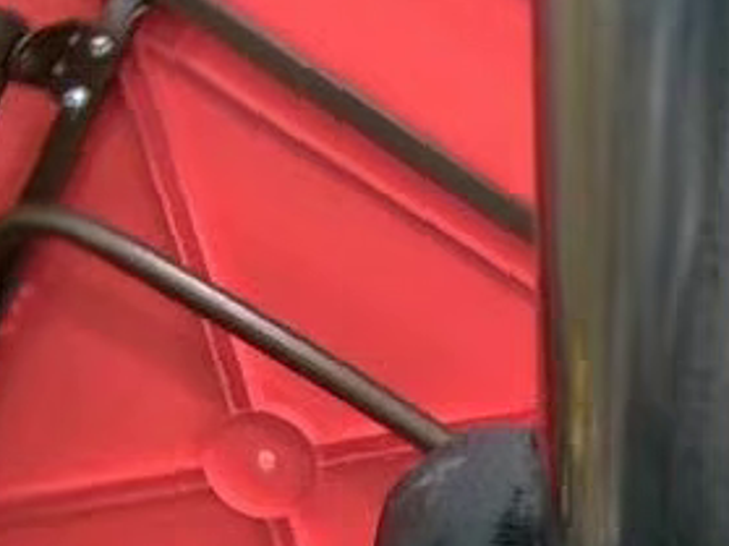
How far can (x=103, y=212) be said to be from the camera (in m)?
0.592

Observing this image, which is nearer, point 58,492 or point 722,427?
point 722,427

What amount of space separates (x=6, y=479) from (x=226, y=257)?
0.637 feet

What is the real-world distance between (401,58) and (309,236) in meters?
0.103

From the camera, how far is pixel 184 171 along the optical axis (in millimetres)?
581

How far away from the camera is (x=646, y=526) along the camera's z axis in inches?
2.30

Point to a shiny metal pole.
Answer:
(706, 168)

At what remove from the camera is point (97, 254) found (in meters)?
0.582

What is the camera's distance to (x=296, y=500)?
0.610m

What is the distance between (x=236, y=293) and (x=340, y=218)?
0.235ft

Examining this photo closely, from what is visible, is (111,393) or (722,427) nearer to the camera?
(722,427)

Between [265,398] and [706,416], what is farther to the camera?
[265,398]

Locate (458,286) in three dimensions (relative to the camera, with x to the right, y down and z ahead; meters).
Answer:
(0.050, 0.008, 0.564)

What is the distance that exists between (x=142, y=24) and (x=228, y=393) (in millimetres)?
195

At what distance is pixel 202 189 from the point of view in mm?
581

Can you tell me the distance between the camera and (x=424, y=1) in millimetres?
541

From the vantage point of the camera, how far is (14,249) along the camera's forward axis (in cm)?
58.3

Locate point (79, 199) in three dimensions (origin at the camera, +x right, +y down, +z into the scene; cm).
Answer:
(-14.6, -3.6, 59.0)
